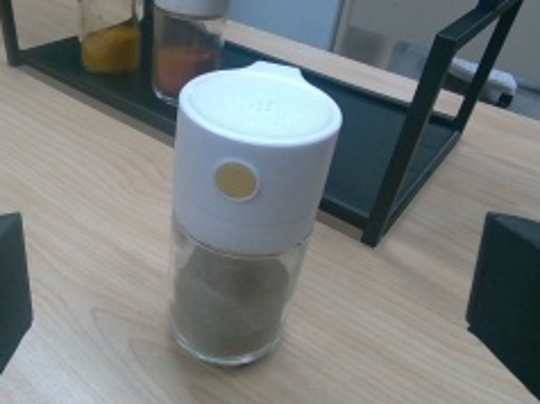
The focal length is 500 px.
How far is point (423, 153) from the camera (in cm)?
45.4
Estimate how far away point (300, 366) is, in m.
0.272
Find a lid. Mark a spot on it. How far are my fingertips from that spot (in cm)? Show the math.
Where the fingertips would meet: at (245, 228), depth ≈ 11.2 cm
Lid: at (257, 121), depth ≈ 18.7 cm
Forward = object depth − fingertip depth = 18.7 − 11.2 = 7.5 cm
Right of the fingertips ≈ 1.1 cm
Down from the fingertips ≈ -3.6 cm
Total distance = √(forward² + right² + down²) = √(7.5² + 1.1² + (-3.6)²) = 8.4 cm
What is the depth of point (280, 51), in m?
0.673
